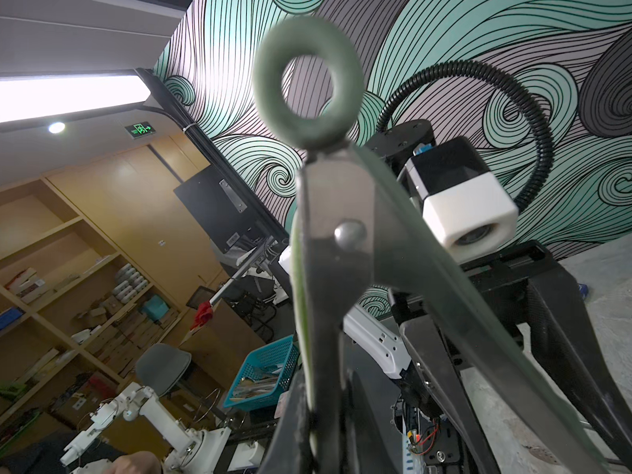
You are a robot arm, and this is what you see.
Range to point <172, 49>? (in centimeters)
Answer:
Around 64.5 centimetres.
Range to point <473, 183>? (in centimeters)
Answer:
Around 11.2 centimetres.
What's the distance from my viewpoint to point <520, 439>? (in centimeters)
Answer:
Around 43.4 centimetres.
